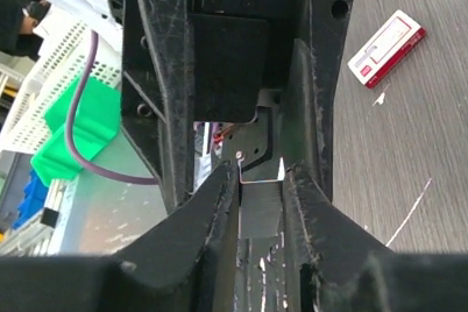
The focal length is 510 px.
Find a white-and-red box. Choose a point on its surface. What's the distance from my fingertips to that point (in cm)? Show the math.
Where the fingertips would meet: pixel (259, 171), depth ≈ 14.9 cm
White-and-red box: pixel (401, 33), depth ≈ 43.2 cm
Forward = object depth - fingertip depth = 43.2 - 14.9 = 28.3 cm
Right of the fingertips ≈ 11.6 cm
Down from the fingertips ≈ -8.4 cm
Distance = sqrt(forward^2 + right^2 + down^2) = sqrt(28.3^2 + 11.6^2 + (-8.4)^2) = 31.7 cm
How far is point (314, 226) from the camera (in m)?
0.093
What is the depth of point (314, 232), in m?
0.090
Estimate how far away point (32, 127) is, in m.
0.939
